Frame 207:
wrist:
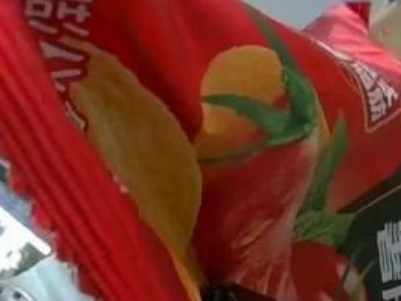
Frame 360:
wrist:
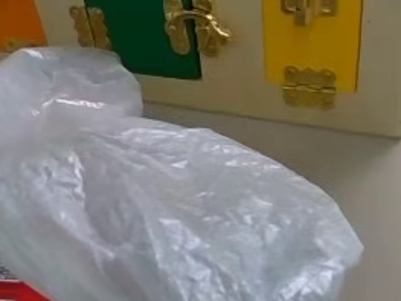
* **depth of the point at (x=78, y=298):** 68 millimetres
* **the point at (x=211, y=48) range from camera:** 304 millimetres
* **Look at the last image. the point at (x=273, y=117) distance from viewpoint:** 315 millimetres
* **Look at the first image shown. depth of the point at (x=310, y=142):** 100 millimetres
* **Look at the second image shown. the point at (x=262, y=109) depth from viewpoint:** 315 millimetres
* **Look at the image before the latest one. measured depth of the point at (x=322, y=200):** 115 millimetres
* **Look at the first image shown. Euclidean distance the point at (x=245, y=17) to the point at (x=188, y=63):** 14 millimetres
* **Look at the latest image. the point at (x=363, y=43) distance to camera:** 275 millimetres
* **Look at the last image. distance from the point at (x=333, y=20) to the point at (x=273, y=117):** 60 millimetres
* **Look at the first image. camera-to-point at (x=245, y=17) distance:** 91 millimetres
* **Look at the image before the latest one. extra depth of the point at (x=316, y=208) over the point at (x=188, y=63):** 32 millimetres
